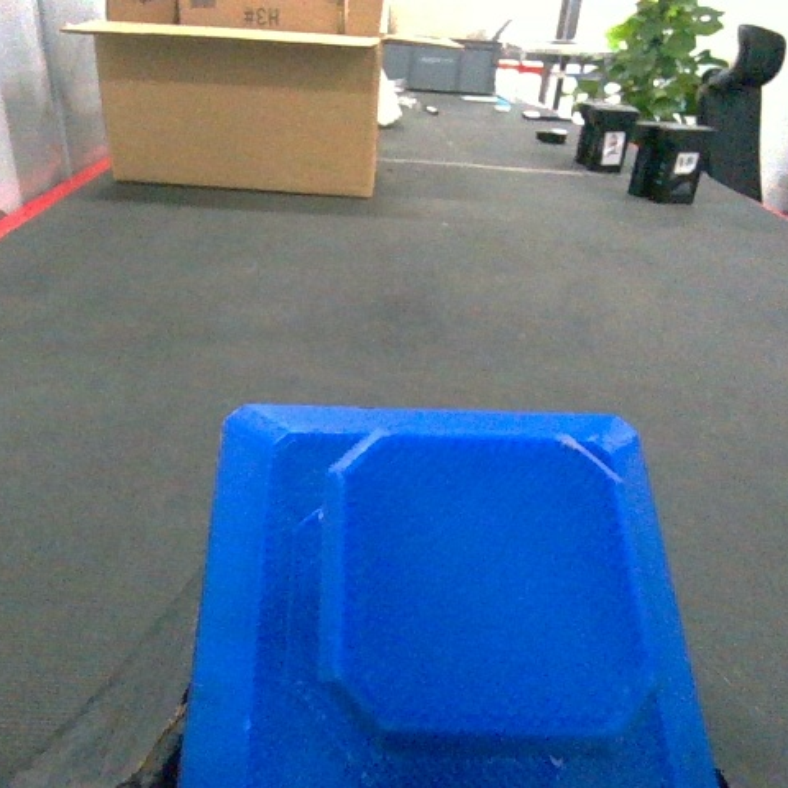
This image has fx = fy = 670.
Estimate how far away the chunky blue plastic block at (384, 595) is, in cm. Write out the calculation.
Actual size ≈ 4.6 cm
Endpoints: (202, 595), (673, 595)
Size in pixels = 673 - 202 = 471 px
Depth = focal length × actual size / size in pixels = 670 × 4.6 / 471 = 6.5 cm
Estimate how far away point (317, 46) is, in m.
1.022
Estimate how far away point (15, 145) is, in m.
1.004
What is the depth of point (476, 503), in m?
0.066
